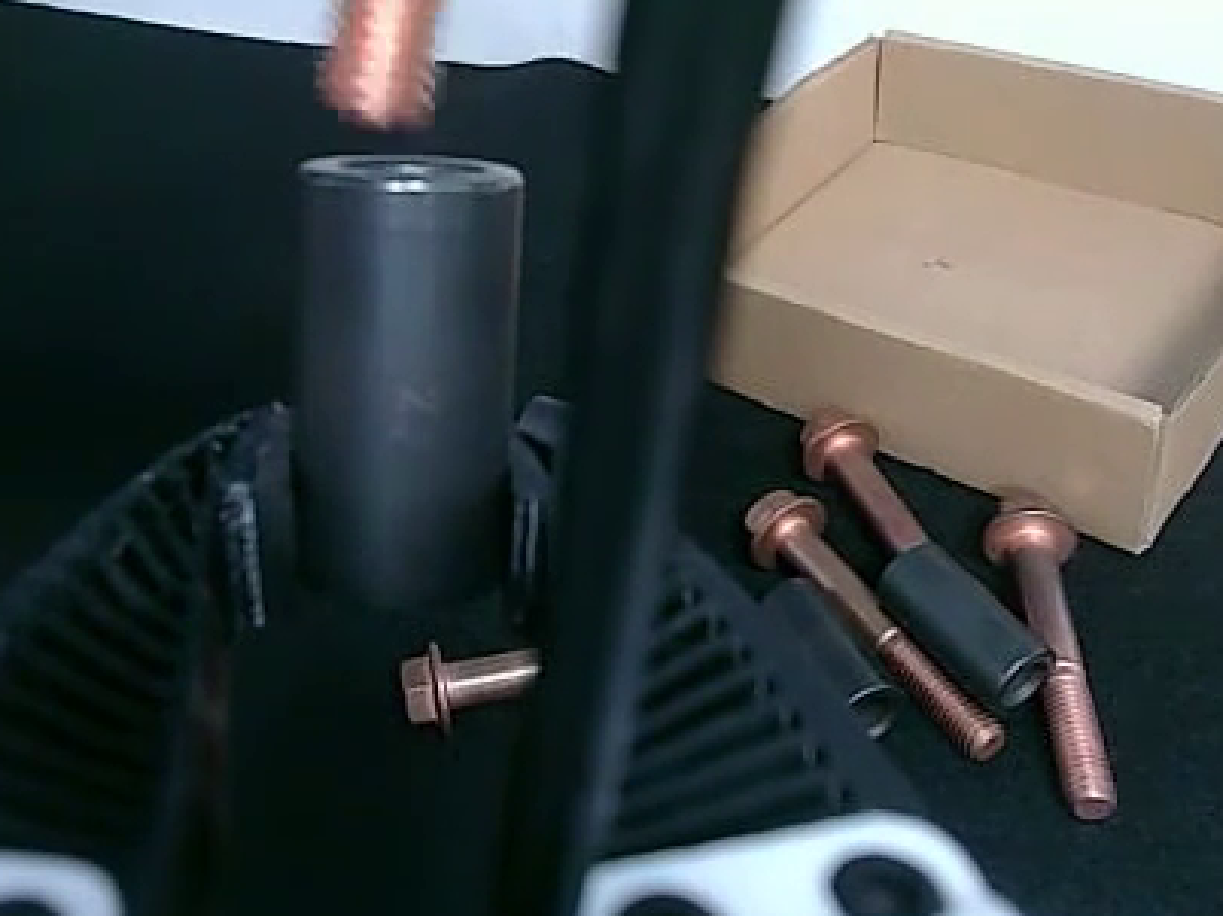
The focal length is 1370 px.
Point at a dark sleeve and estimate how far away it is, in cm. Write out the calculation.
Position in the image: (409, 363)
Opposite edges: (400, 607), (413, 157)
Apparent size = √((413 - 400)² + (607 - 157)²) = 450 px
Actual size ≈ 3.9 cm
Distance = focal length · actual size / apparent size = 1370 · 3.9 / 450 = 11.9 cm
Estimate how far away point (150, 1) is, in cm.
64.8
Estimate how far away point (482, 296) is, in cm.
11.7
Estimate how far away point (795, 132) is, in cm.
42.0
